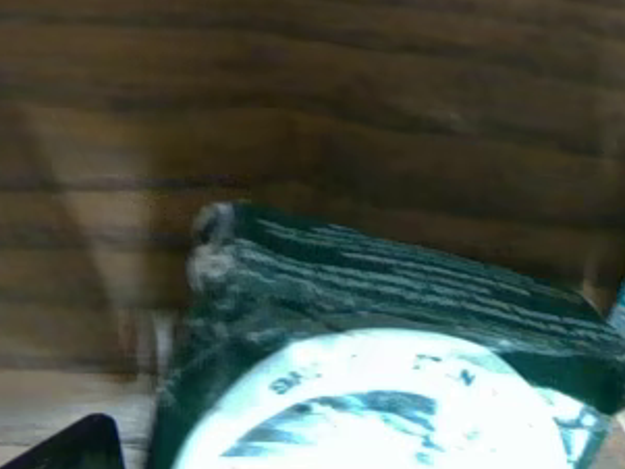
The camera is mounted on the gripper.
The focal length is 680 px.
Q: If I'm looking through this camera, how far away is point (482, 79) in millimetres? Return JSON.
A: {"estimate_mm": 98}
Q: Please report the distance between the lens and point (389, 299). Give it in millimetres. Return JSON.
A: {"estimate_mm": 85}
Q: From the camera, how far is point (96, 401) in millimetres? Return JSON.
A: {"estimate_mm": 112}
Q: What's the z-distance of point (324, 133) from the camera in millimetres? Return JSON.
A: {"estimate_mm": 99}
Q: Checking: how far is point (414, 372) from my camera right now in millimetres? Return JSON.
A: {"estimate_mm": 85}
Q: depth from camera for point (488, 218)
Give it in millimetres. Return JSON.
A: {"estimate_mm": 106}
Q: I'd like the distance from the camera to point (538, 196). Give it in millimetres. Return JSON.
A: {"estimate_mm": 105}
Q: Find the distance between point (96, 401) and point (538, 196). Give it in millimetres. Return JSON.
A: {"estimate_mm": 78}
